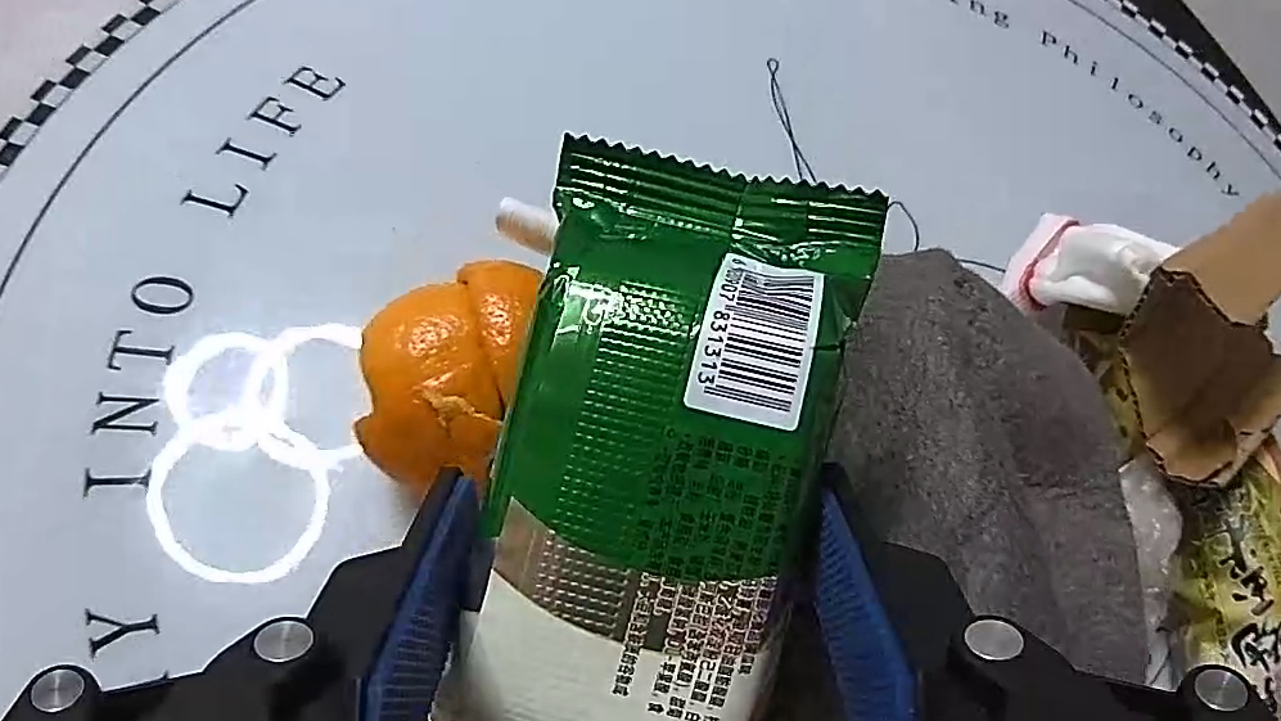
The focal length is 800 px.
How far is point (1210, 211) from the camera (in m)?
0.342
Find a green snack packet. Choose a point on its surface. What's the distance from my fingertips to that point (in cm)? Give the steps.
Where the fingertips would meet: at (642, 518), depth: about 13.1 cm
Green snack packet: at (699, 301), depth: about 10.9 cm
Ahead = object depth - fingertip depth = 10.9 - 13.1 = -2.2 cm
Right of the fingertips: about 0.8 cm
Down from the fingertips: about -3.6 cm
Total distance = sqrt(ahead^2 + right^2 + down^2) = sqrt((-2.2)^2 + 0.8^2 + (-3.6)^2) = 4.3 cm
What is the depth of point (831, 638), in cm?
9.6
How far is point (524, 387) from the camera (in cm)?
11.1
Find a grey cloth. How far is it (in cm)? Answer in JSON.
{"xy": [977, 453], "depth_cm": 15.8}
